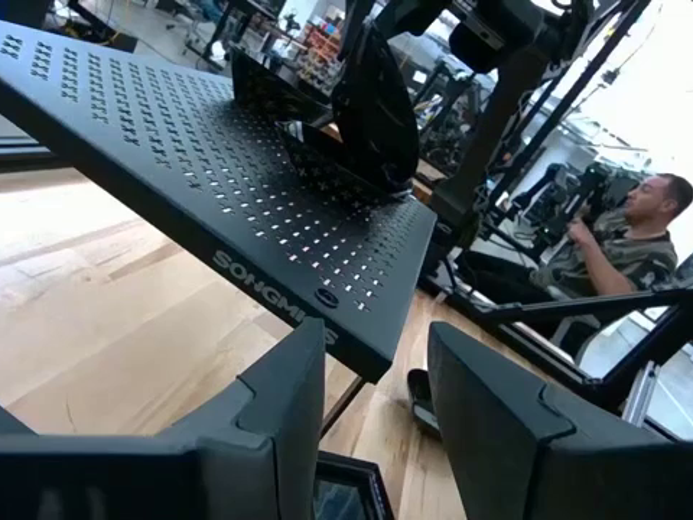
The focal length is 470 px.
Query: depth of the point at column 202, row 200
Measure in cm. Just the number.
Result: 17.4
Query: please estimate depth for the point at column 205, row 423
Measure in cm. Just the number.
Result: 5.9
Query: How far into the scene is the point at column 143, row 28, counting from the camera? Measure in cm. Just the number.
Result: 395.9
Query: When you look at this photo, can you tell me which of the two, the point at column 316, row 415 or the point at column 682, row 45, is positioned farther away from the camera that took it?
Result: point at column 682, row 45
Query: What depth would a depth sensor at the camera report for the point at column 651, row 38? Measure in cm. Just the number.
Result: 345.3
Query: Depth to the point at column 474, row 475, please. Measure in cm. Just the number.
Result: 8.0
Query: Give me the direct distance from the point at column 205, row 423 to the point at column 474, row 475. Measure in cm. Just the number.
Result: 4.8
